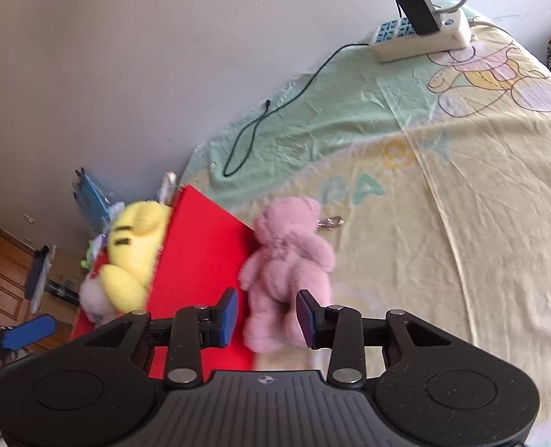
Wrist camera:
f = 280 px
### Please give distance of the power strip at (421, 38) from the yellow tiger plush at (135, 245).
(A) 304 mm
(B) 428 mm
B

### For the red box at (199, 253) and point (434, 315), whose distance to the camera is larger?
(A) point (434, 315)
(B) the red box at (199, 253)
B

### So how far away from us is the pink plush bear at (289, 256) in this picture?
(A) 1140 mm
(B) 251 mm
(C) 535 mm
B

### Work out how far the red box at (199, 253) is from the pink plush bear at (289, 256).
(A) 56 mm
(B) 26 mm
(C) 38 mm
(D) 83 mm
D

